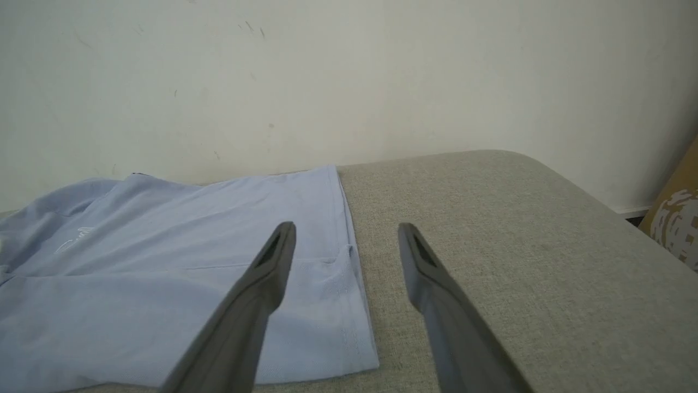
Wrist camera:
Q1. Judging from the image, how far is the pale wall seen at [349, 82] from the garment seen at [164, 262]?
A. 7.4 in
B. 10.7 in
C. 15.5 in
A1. C.

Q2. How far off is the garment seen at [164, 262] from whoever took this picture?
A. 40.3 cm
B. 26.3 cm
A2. B.

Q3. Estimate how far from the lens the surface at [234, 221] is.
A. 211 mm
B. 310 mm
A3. B.

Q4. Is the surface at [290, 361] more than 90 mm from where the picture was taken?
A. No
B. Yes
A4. B.

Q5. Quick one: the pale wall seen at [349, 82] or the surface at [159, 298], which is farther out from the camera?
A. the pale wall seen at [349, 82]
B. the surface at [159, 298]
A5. A.

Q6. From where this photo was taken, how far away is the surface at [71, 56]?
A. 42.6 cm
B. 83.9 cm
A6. A.

